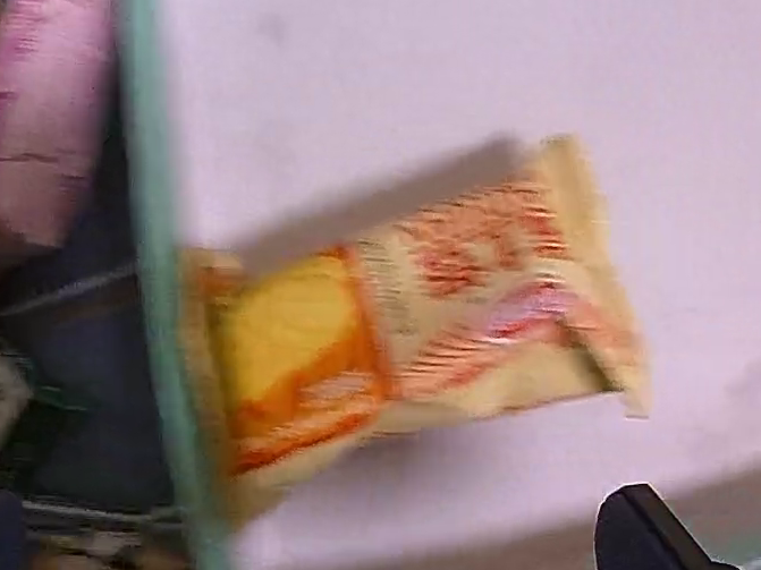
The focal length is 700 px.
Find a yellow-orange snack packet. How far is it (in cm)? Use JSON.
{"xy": [479, 305], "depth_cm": 12.8}
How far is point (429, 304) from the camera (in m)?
0.13
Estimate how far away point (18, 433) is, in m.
0.17
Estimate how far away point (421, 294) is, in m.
0.13
